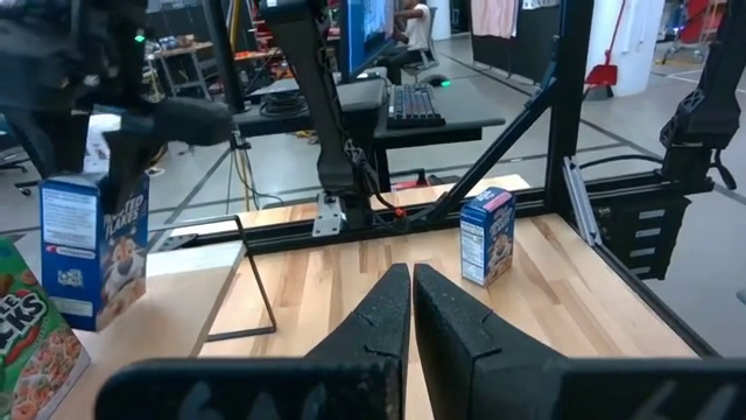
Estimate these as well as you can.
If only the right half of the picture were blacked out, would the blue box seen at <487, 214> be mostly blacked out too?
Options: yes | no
yes
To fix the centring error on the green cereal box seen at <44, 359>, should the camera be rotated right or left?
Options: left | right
left
